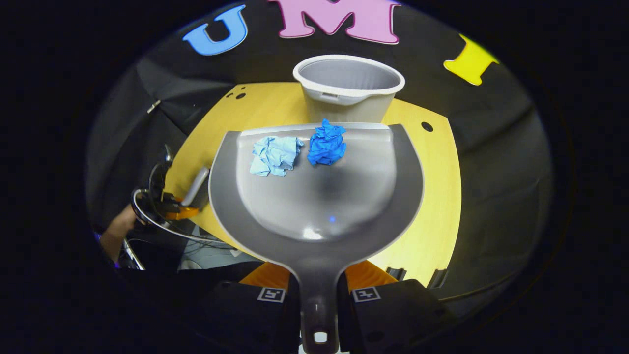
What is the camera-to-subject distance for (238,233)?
11.6 cm

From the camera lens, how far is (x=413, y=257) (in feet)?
0.803

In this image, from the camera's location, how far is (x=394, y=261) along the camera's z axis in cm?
24.8

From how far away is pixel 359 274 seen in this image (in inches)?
3.36

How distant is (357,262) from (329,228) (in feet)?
0.173

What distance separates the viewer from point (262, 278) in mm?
81

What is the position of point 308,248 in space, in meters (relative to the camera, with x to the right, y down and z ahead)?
(-0.006, 0.067, 0.126)

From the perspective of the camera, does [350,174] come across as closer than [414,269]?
Yes

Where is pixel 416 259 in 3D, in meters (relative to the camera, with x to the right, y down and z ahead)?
(0.215, 0.190, 0.241)

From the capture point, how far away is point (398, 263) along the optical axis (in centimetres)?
24.4

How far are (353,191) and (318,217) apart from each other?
46 millimetres

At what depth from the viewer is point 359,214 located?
14.8cm

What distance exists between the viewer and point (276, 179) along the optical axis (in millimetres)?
168

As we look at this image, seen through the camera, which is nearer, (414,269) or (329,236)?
(329,236)

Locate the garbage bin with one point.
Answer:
(349,86)

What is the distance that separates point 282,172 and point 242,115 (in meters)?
0.423

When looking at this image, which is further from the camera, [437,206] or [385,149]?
[437,206]

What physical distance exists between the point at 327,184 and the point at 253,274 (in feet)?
0.389

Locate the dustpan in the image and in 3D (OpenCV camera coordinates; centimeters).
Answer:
(314,196), at (-0.1, 1.8, 15.9)
